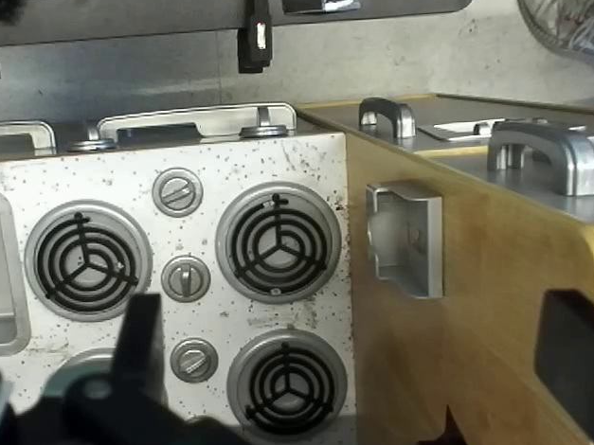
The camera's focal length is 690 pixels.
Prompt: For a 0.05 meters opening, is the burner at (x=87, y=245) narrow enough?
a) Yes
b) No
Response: b

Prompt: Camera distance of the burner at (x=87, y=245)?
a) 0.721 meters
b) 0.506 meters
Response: a

